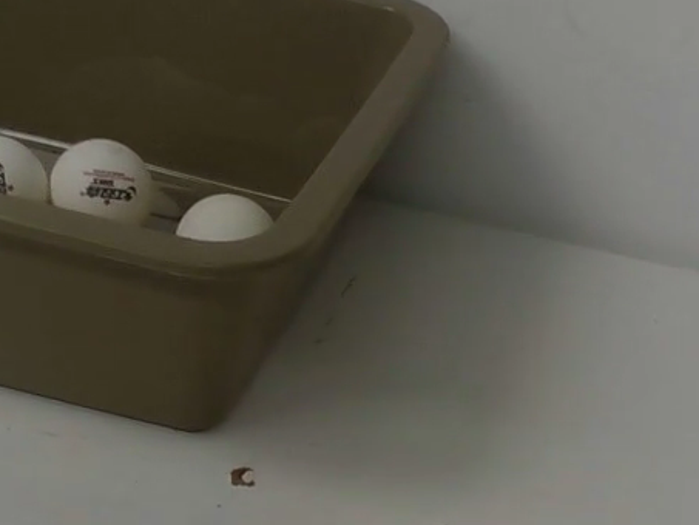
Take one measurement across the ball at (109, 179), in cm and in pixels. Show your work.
Actual size: about 3.8 cm
Opposite edges: (55, 166), (154, 191)
Apparent size = sqrt((154 - 55)^2 + (191 - 166)^2) = 102 px
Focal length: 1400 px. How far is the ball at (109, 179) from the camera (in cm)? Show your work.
Depth = focal length * actual size / apparent size = 1400 * 3.8 / 102 = 52.2 cm
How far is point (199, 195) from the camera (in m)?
0.607
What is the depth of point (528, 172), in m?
0.612
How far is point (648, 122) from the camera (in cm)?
58.5
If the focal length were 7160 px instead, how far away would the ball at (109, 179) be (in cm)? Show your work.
Depth = focal length * actual size / apparent size = 7160 * 3.8 / 102 = 266.7 cm
